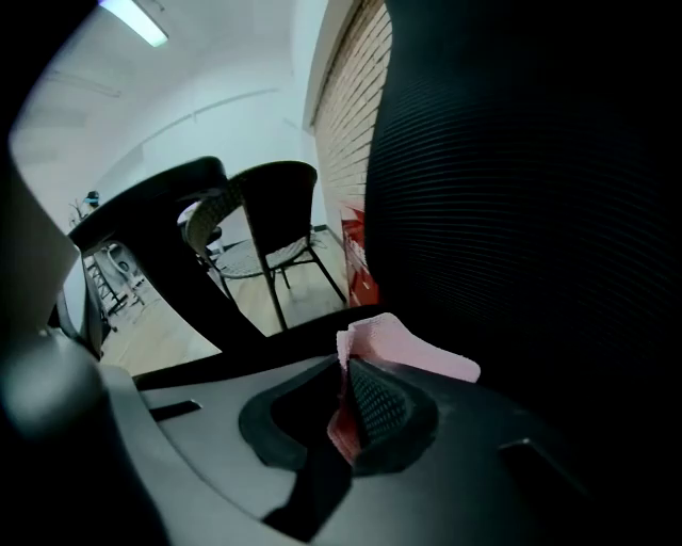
Of the pair point 311,187 and point 493,257, the one farther out is point 311,187.
Point 357,275 lies at roughly 54.7 centimetres from the camera.
Relative to point 382,181, point 340,195 is further back by 117.3 centimetres.
